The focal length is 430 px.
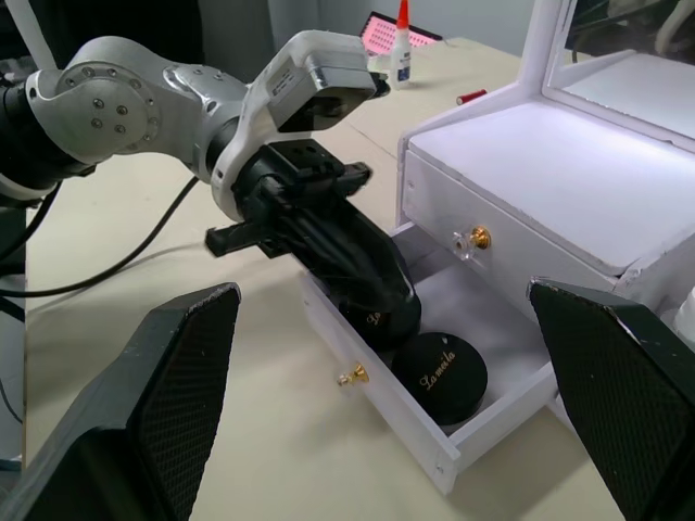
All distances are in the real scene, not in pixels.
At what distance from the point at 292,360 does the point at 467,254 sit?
0.141m

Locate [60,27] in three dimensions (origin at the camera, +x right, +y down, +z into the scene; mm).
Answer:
(-592, -461, 881)

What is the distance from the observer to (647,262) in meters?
0.192

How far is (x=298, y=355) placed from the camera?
1.007 feet

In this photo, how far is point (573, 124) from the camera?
0.997ft

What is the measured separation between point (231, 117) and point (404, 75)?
0.511 m

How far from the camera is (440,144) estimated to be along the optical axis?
282 mm

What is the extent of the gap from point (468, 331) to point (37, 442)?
28.9 centimetres

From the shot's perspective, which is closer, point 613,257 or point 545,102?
point 613,257

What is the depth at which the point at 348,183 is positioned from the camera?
25.4 centimetres

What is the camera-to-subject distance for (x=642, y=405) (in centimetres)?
6.5

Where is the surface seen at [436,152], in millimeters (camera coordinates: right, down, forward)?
(56, -64, 275)

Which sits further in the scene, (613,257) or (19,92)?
(19,92)

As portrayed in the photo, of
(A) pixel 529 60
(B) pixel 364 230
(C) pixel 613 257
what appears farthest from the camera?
(A) pixel 529 60

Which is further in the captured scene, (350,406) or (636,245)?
(350,406)

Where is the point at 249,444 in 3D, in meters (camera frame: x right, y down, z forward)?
(-0.060, 0.117, 0.261)

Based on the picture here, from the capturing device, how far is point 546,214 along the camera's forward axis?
0.223m

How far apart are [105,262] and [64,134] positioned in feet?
0.579

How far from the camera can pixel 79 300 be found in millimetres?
357

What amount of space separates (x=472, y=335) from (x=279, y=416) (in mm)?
142

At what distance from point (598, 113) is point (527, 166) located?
0.098 meters

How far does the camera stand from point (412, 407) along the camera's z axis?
215 mm

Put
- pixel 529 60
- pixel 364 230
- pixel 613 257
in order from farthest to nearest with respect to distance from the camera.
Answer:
pixel 529 60
pixel 364 230
pixel 613 257
